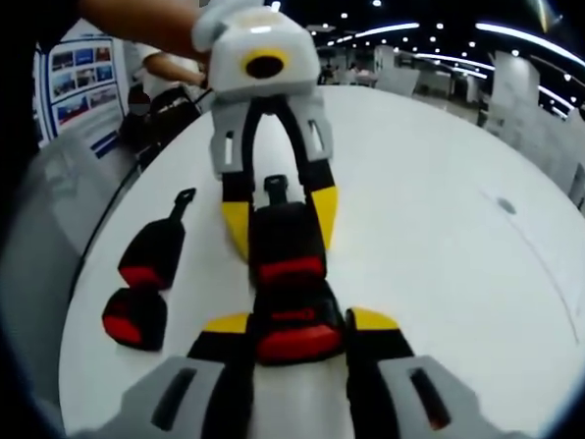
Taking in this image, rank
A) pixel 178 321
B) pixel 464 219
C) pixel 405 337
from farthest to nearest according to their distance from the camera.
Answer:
pixel 464 219
pixel 178 321
pixel 405 337

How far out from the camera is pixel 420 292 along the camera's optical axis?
0.125m

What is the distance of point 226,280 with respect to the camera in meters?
0.151

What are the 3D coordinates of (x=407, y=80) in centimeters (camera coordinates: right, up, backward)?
(75.9, 92.7, -97.7)

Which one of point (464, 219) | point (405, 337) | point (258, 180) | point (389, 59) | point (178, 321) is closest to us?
point (405, 337)

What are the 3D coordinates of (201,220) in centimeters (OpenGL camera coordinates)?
(-9.9, -0.1, -21.1)

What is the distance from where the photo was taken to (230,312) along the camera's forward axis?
13.0 cm

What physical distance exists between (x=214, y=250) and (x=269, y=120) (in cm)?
46.4

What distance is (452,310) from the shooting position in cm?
10.6

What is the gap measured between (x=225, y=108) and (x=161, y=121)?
113.7cm

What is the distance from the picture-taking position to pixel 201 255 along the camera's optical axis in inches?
6.79

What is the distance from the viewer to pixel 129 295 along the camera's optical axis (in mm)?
109

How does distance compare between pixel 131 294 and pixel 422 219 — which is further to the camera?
pixel 422 219

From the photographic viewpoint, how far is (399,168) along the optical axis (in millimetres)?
264

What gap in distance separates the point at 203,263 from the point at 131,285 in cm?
7.1

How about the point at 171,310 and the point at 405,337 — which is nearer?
the point at 405,337

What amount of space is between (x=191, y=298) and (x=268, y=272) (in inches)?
2.83

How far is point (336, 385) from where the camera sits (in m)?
0.087

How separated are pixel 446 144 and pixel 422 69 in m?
6.072

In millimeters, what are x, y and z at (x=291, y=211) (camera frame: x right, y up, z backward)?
(-1, 6, -163)

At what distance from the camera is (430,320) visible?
0.106 m

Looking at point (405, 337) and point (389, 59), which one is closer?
point (405, 337)

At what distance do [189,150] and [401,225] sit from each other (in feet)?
1.449
